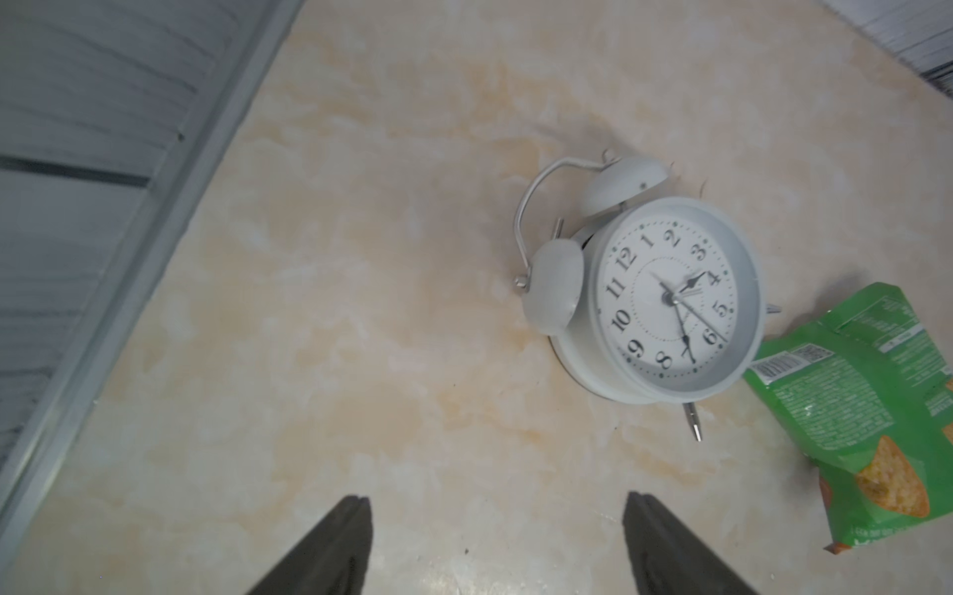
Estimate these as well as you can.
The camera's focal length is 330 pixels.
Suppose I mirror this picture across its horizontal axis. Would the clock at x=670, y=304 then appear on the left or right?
right
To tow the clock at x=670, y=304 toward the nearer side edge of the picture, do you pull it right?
yes
